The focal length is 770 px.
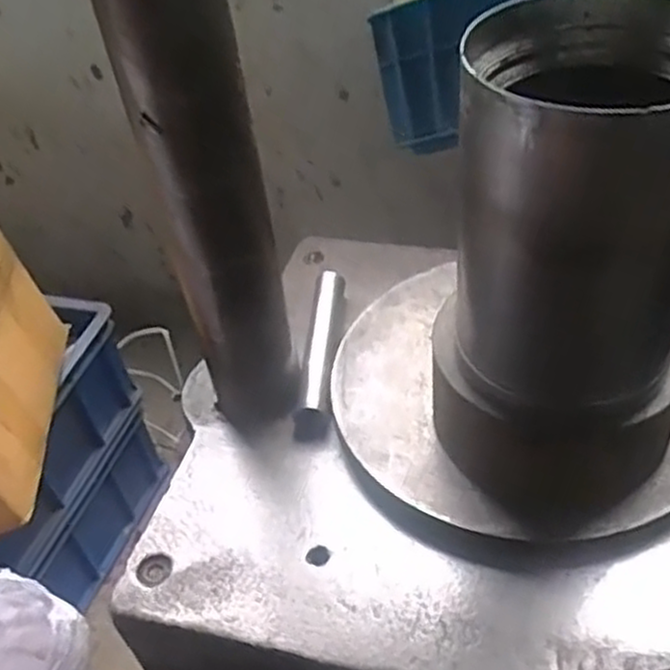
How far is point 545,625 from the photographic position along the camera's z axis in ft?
1.361

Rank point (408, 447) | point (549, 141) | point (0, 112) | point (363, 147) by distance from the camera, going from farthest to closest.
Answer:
point (0, 112), point (363, 147), point (408, 447), point (549, 141)

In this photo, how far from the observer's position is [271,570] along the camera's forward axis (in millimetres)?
462

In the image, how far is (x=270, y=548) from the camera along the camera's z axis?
18.60 inches

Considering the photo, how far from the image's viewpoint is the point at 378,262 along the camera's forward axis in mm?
683

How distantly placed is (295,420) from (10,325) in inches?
14.28

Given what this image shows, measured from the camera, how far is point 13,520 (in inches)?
25.97

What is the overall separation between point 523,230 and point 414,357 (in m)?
0.218

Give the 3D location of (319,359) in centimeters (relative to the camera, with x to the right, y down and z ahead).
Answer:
(-1.1, 1.8, 56.5)

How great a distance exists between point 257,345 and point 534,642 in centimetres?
26.1

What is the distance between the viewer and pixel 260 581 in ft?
1.497

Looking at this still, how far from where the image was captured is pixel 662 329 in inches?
15.58

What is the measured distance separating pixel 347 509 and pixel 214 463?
0.103m

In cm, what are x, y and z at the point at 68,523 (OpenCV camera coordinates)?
(-30.6, 21.7, 87.7)

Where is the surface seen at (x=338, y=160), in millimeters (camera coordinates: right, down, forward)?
(6, -241, 1097)

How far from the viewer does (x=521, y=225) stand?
345mm

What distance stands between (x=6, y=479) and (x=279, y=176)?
63.3 cm

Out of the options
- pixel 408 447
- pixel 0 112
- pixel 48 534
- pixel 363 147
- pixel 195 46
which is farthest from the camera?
pixel 0 112

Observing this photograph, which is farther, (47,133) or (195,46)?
(47,133)

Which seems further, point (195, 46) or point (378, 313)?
point (378, 313)

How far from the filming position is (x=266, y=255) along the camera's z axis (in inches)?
19.51

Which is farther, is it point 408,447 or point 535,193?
point 408,447

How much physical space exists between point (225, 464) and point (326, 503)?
81 millimetres
